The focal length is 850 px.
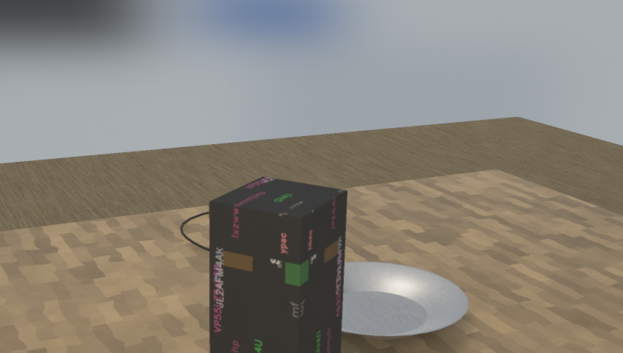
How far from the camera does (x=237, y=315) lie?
60.3 centimetres

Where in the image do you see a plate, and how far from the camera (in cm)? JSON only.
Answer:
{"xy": [397, 301], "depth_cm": 98.2}

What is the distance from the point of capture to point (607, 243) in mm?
1210

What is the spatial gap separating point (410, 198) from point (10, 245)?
0.620m

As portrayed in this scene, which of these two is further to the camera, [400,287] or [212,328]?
[400,287]

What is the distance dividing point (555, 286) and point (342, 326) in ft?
0.982

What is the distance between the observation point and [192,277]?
3.419ft

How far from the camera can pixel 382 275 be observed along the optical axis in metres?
1.027

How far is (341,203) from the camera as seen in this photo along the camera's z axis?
621mm

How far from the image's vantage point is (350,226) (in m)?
1.245

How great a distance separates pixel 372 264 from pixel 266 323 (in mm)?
459

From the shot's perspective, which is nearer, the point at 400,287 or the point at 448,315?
the point at 448,315

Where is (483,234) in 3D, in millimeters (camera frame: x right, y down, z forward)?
(249, 83, 1231)

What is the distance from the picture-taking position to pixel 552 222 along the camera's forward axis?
1.293 m

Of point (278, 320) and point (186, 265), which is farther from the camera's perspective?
point (186, 265)

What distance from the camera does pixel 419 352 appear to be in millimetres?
868

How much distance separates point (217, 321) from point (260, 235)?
79mm

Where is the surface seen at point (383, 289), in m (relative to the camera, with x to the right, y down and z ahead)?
(0.086, 0.133, 1.010)
